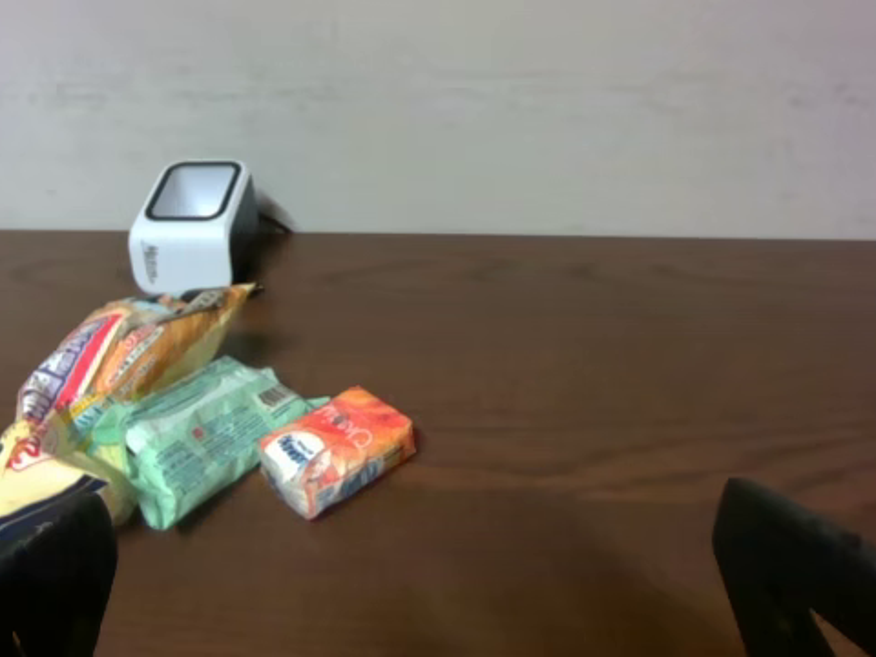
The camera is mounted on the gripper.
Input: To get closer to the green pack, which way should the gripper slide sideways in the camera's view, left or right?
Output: Left.
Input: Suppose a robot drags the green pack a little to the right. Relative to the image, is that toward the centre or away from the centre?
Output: Toward the centre.
